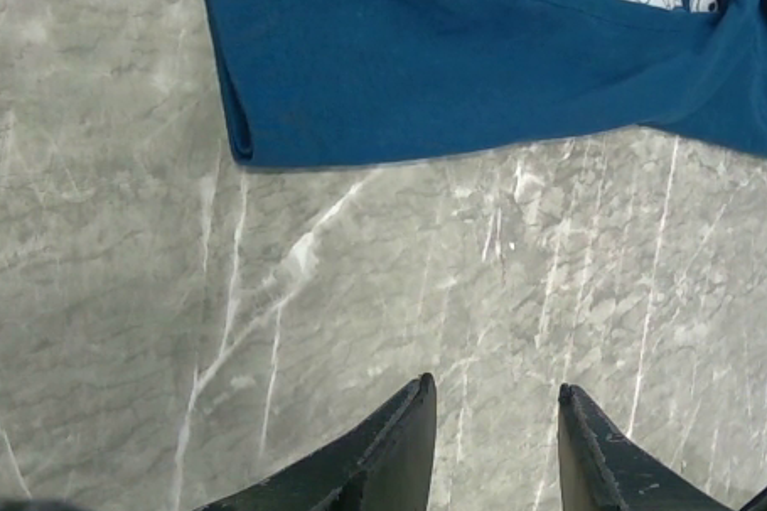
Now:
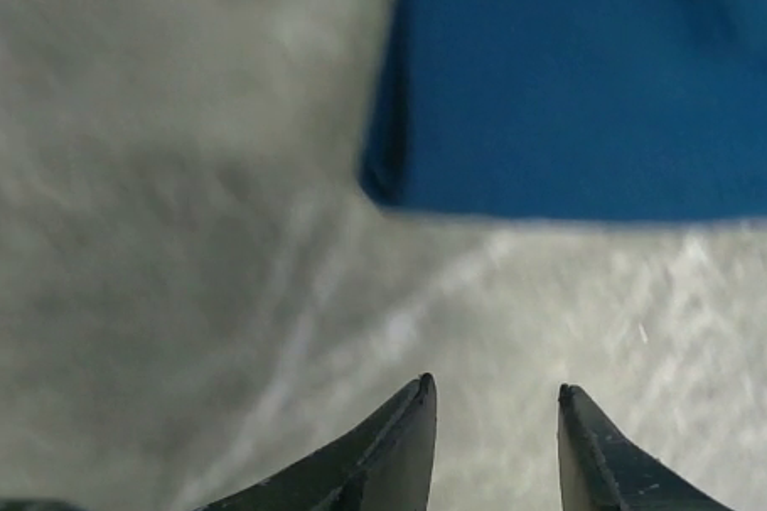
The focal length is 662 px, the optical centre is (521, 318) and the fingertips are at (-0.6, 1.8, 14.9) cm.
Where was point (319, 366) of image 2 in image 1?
[255, 287]
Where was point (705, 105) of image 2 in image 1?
[464, 67]
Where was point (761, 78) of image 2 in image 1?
[503, 40]
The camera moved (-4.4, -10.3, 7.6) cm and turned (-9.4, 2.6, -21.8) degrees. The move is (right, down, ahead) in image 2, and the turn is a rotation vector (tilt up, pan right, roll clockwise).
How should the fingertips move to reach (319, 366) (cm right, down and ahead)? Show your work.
Same point in image 1: (255, 287)
Lens distortion: small
Without the rotation = (255, 287) rotated by (9.4, -2.6, 21.8) degrees = (264, 68)
Disparity in y = 68 − 366 = -298 px
Pixels from centre = 68 − 318 = -250 px
Depth = (focal length × move down − pixels from centre × move ahead) ÷ disparity = (662 × (-10.3) − (-250) × 7.6) ÷ (-298) = (-6818.6 − (-1900)) ÷ (-298) = -4918.6 ÷ (-298) = 16.5 cm
Right of the camera = (x − centre x) × depth ÷ focal length = (319 − 521) × 16.5 ÷ 662 = -5.0 cm
Down from the camera = (y − centre y) × depth ÷ focal length = (366 − 318) × 16.5 ÷ 662 = 1.2 cm
From the fingertips = (right, down, depth) − fingertips = (-5.0, 1.2, 16.5) − (-0.6, 1.8, 14.9) = (-4.4, -0.6, 1.6) cm
Between the fingers? maybe
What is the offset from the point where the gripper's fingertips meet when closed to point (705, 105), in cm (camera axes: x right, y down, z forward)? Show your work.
Same point in image 1: (464, 67)
Lens distortion: small
Without the rotation = (464, 67) rotated by (9.4, -2.6, 21.8) degrees = (556, -74)
Disparity in y = -74 − 105 = -179 px
Pixels from centre = -74 − 318 = -392 px
Depth = (focal length × move down − pixels from centre × move ahead) ÷ disparity = (662 × (-10.3) − (-392) × 7.6) ÷ (-179) = (-6818.6 − (-2979.2)) ÷ (-179) = -3839.4 ÷ (-179) = 21.4 cm
Right of the camera = (x − centre x) × depth ÷ focal length = (705 − 521) × 21.4 ÷ 662 = 5.9 cm
Down from the camera = (y − centre y) × depth ÷ focal length = (105 − 318) × 21.4 ÷ 662 = -6.9 cm
From the fingertips = (right, down, depth) − fingertips = (5.9, -6.9, 21.4) − (-0.6, 1.8, 14.9) = (6.5, -8.7, 6.5) cm
Between the fingers? no
